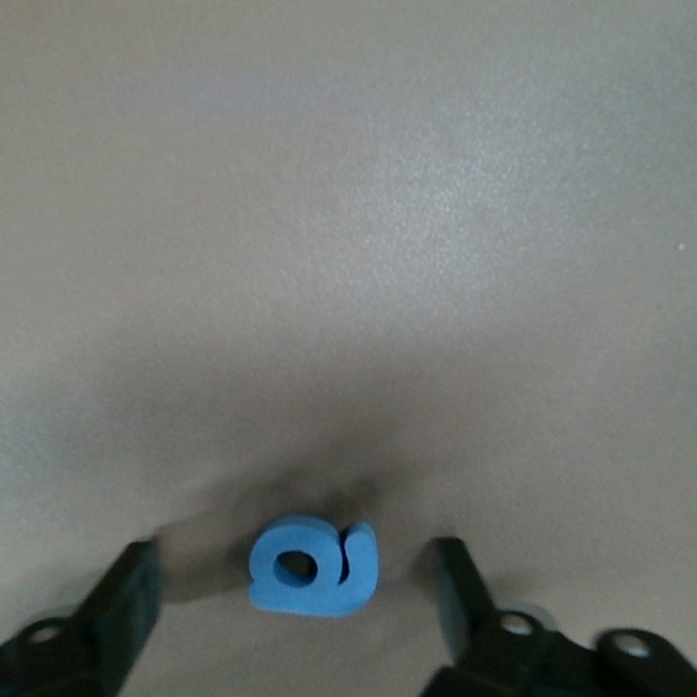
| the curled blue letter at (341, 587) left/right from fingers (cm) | right by 1.2 |
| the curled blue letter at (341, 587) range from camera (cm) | 14.2 |
